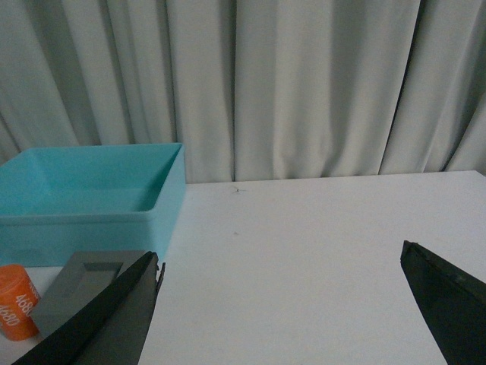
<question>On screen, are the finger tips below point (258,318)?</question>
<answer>no</answer>
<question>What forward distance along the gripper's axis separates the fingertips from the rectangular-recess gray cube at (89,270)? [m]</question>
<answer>0.186 metres</answer>
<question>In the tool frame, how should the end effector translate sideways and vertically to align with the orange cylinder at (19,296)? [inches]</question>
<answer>left by 10.2 inches, then down by 8.1 inches</answer>
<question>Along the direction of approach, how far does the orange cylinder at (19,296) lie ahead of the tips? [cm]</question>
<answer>15.3 centimetres</answer>
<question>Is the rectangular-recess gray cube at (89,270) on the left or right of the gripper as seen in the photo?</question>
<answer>left</answer>
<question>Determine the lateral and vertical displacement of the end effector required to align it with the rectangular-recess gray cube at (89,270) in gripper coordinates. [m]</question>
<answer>left by 0.194 metres, then down by 0.199 metres</answer>
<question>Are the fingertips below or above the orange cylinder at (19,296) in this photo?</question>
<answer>above</answer>
